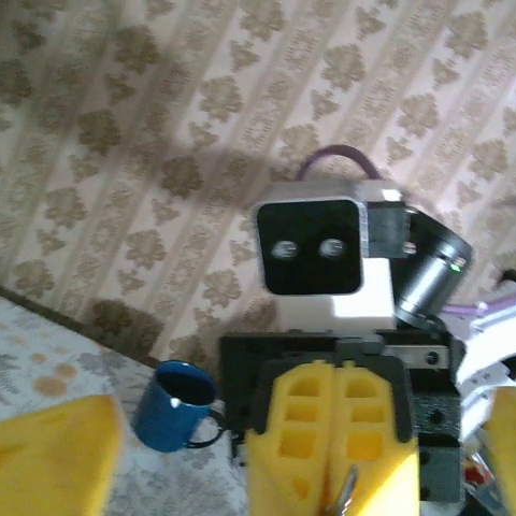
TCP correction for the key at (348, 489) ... 12 millimeters right; 27 millimeters down
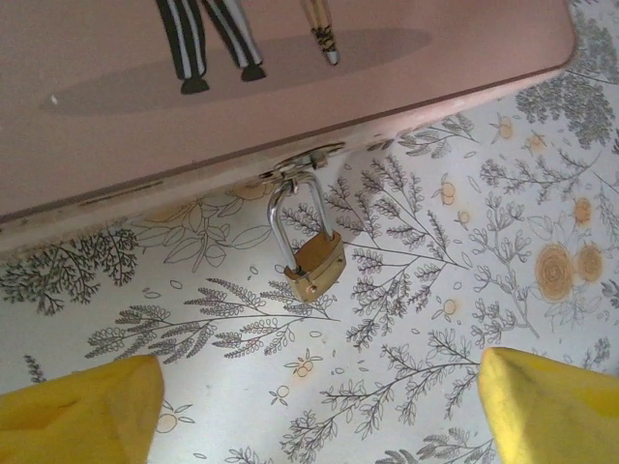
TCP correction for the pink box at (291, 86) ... 7 millimeters left; 63 millimeters up
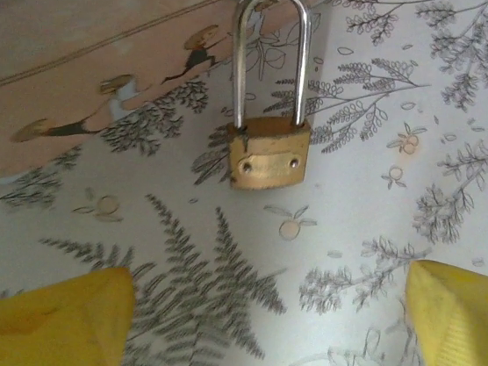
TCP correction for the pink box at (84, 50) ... 44 millimeters left; 59 millimeters up
